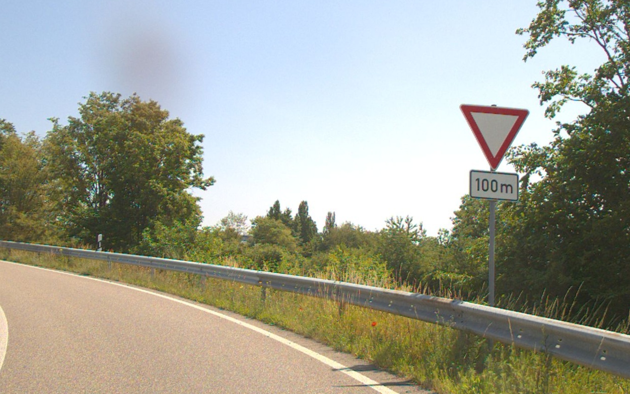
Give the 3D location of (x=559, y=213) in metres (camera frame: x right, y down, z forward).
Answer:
(3.49, 0.23, 11.58)

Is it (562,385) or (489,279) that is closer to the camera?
(562,385)

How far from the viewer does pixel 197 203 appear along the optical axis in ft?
118

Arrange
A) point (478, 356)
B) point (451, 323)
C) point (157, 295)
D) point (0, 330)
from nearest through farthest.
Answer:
point (451, 323) < point (478, 356) < point (0, 330) < point (157, 295)

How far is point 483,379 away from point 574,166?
5649 millimetres

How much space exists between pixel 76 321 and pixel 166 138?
78.7 ft

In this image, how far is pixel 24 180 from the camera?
52.2 m

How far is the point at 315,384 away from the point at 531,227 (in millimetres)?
5674

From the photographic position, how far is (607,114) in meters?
10.7

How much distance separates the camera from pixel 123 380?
27.1 feet

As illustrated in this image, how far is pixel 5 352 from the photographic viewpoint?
32.9 ft

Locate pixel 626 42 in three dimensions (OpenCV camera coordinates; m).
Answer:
(4.73, -2.23, 12.42)

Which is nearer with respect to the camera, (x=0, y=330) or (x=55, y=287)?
(x=0, y=330)

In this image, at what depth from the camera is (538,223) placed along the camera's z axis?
1215 centimetres

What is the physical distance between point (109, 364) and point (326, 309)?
379 cm

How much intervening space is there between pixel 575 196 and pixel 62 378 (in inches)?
306

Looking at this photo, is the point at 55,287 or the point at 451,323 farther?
the point at 55,287

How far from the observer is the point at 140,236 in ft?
125

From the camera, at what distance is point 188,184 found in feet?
122

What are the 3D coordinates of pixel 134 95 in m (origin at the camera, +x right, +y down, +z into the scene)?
(-9.77, -5.24, 43.31)

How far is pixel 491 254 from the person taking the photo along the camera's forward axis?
13643 millimetres

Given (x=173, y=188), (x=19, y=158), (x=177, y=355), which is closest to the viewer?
(x=177, y=355)

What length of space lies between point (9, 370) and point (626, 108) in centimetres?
819
